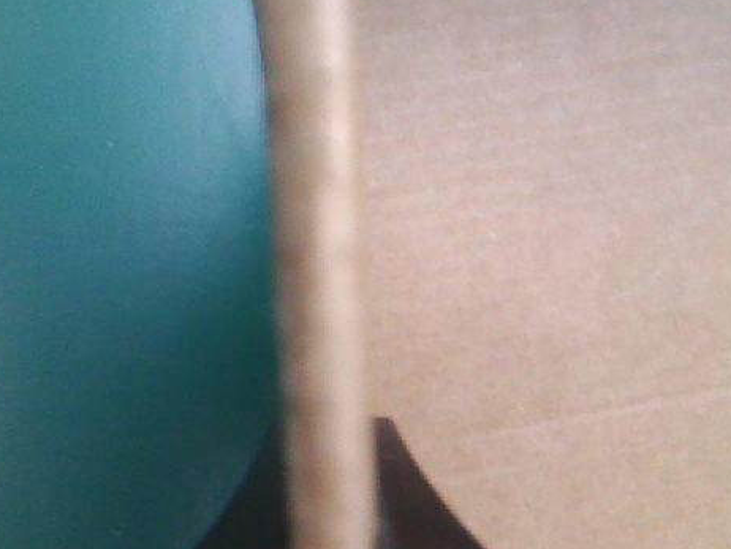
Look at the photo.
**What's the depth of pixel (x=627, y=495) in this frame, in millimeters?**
It's roughly 250 mm from the lens.

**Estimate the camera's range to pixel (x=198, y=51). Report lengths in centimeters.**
Looks like 24.1 cm.

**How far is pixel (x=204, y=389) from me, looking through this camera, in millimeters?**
Looks like 243 mm.

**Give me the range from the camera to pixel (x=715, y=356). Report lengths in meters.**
It's 0.254 m away.

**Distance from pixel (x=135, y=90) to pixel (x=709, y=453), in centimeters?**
~21.1 cm

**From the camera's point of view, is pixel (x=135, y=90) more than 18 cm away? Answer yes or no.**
yes

